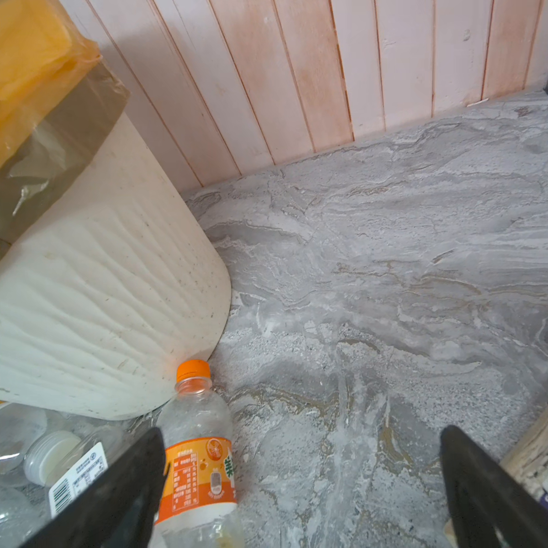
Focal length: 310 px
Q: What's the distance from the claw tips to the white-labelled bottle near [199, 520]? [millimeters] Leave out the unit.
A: 175
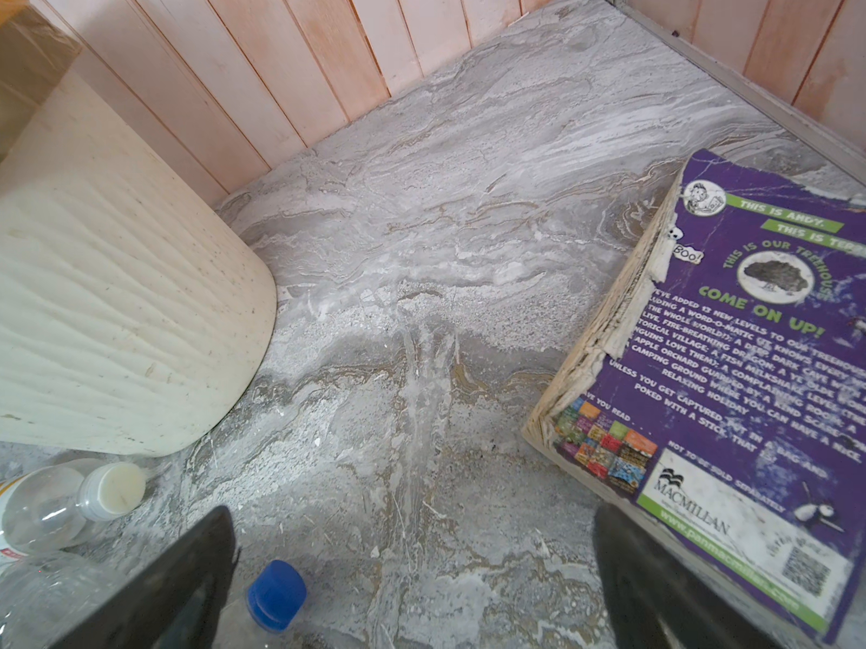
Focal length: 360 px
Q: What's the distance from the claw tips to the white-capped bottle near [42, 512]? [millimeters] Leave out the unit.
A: 366
